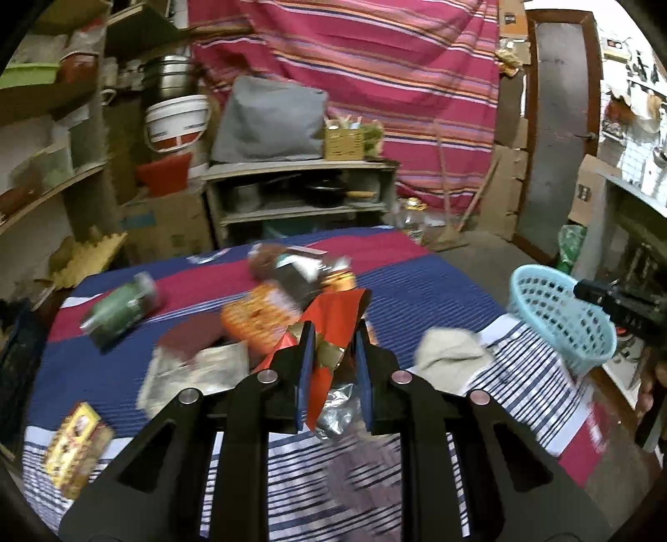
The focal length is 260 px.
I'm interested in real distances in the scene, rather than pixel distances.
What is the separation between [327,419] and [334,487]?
120 millimetres

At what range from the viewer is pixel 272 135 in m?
0.888

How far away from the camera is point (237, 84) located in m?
0.792

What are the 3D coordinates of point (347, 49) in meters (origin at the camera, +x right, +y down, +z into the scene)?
(0.072, -1.085, 0.958)

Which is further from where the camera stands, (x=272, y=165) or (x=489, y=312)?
(x=272, y=165)

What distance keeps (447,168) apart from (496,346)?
1503 millimetres

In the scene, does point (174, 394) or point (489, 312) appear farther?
point (489, 312)

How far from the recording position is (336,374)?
0.336 feet

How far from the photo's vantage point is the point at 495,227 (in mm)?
1680

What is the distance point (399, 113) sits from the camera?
1.226 m

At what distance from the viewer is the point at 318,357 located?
0.346ft

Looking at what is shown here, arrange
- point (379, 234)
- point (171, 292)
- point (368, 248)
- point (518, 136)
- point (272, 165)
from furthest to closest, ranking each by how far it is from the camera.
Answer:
point (518, 136), point (272, 165), point (379, 234), point (368, 248), point (171, 292)

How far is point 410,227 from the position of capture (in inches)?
52.73

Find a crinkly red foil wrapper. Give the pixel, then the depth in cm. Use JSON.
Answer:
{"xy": [334, 321], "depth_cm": 11.8}

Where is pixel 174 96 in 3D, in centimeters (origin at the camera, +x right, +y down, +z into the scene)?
(-66.2, -70.5, 74.7)

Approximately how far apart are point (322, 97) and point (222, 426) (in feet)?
3.438

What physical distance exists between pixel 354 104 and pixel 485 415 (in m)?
1.392

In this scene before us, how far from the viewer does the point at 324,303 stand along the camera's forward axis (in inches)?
5.22
